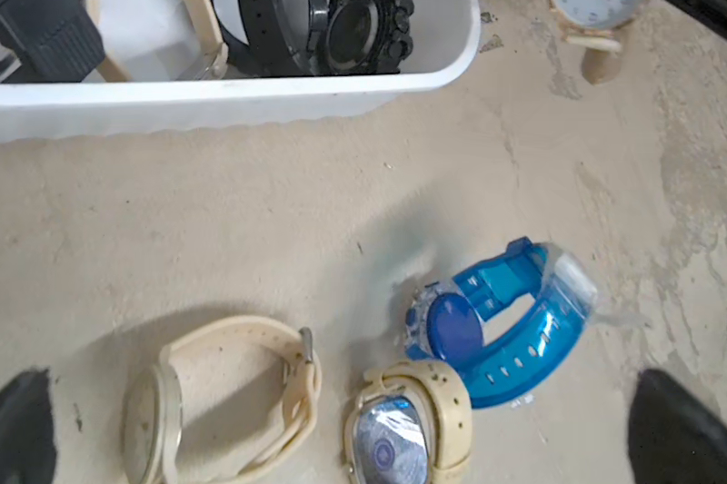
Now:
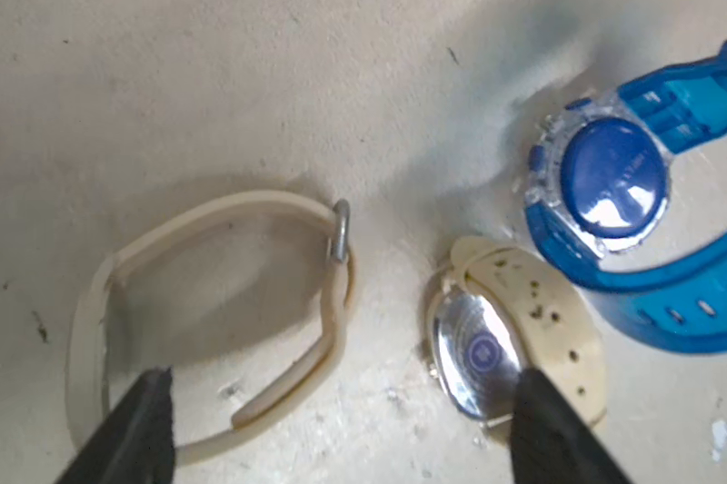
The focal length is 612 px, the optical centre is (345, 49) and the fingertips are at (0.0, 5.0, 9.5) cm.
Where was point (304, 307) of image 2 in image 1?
[266, 417]
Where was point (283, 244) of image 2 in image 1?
[254, 368]
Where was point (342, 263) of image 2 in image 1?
[311, 364]
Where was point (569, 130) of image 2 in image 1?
[429, 299]
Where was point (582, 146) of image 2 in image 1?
[437, 310]
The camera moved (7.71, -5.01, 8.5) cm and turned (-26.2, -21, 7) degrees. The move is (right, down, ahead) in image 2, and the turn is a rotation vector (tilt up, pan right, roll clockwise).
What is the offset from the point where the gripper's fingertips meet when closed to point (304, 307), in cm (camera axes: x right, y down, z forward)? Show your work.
In image 1: (266, 417)
Lens distortion: small
With the camera's turn undone = (266, 417) rotated by (26.2, 21, -7) degrees = (517, 97)
Parallax in x = 517 - 304 = 213 px
Pixels from centre = 517 - 345 = 172 px
Depth = (focal length * move right - pixels from centre * move ahead) / parallax = (612 * 7.71 - 172 * 8.5) / 213 = (4718.52 - 1462) / 213 = 3256.52 / 213 = 15.3 cm
Right of the camera ~ -1.0 cm
Down from the camera ~ 6.0 cm
Offset = (right, down, depth) - fingertips = (-1.0, 6.0, 15.3) - (0.0, 5.0, 9.5) = (-1.0, 1.0, 5.8) cm
Would closing now pinch that exact spot? no
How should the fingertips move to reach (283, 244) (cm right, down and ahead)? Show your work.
In image 1: (254, 368)
Lens distortion: small
With the camera's turn undone = (254, 368) rotated by (26.2, 21, -7) degrees = (502, 59)
Parallax in x = 502 - 283 = 219 px
Pixels from centre = 502 - 345 = 157 px
Depth = (focal length * move right - pixels from centre * move ahead) / parallax = (612 * 7.71 - 157 * 8.5) / 219 = (4718.52 - 1334.5) / 219 = 3384.02 / 219 = 15.5 cm
Right of the camera ~ -1.6 cm
Down from the camera ~ 4.6 cm
Offset = (right, down, depth) - fingertips = (-1.6, 4.6, 15.5) - (0.0, 5.0, 9.5) = (-1.6, -0.4, 6.0) cm
Would closing now pinch that exact spot? no
